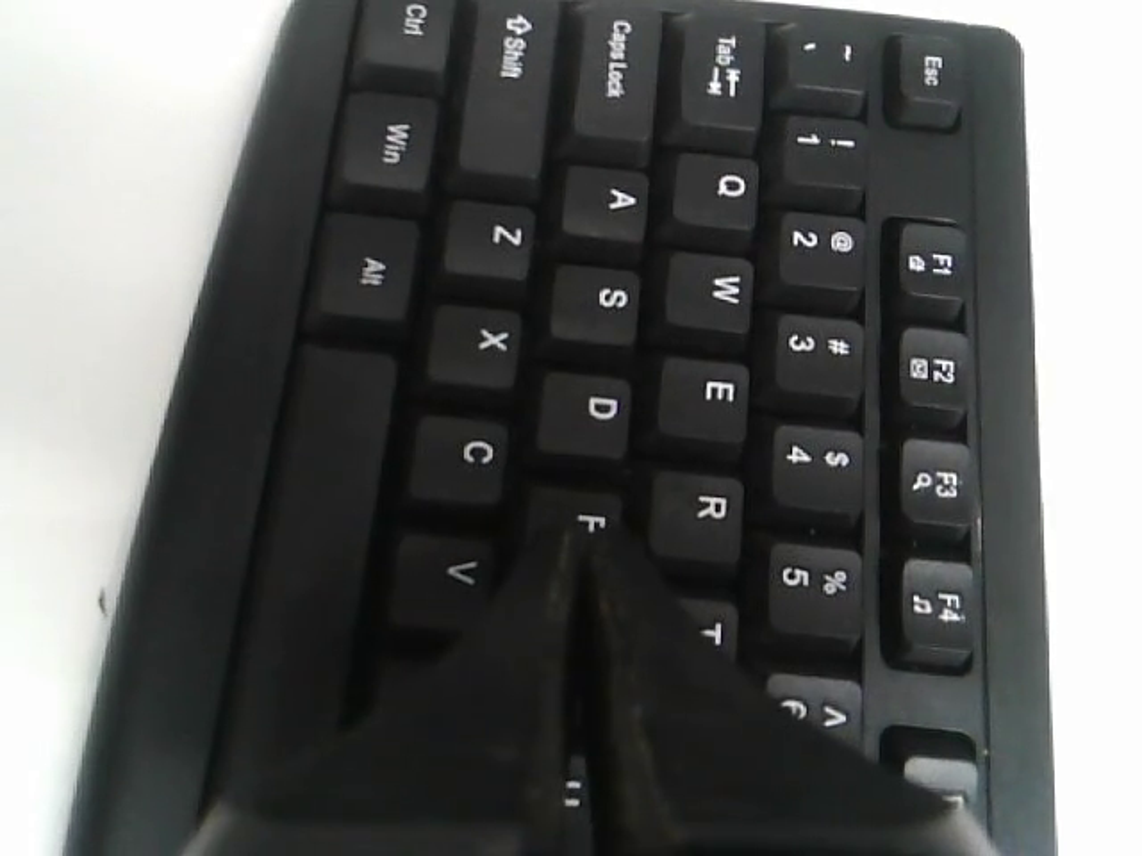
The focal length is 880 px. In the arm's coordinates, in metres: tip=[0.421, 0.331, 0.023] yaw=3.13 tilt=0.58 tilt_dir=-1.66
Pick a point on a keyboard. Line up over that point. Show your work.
Keyboard: pixel (668, 268)
Going straight down, the gripper lands at: (572, 633)
Offset right in the picture ≈ 0.016 m
Offset up in the picture ≈ 0.060 m
Picture right, in the arm's axes = (cos(yaw), sin(yaw)) = (cos(3.13), sin(3.13)) = (-1.000, 0.012)
Picture up, in the arm's axes = (-sin(yaw), cos(yaw)) = (-0.012, -1.000)
Move = offset right · picture right + offset up · picture up = 0.016 · (-1.000, 0.012) + 0.060 · (-0.012, -1.000) = (-0.017, -0.060) m
New position = tip + move = (0.421, 0.331) + (-0.017, -0.060) = (0.404, 0.271) m
Distance to move = √((-0.017)² + (-0.060)²) = 0.062 m
Lined up before moving (within 0.02 m)? 0.062 ≥ 0.02, so no
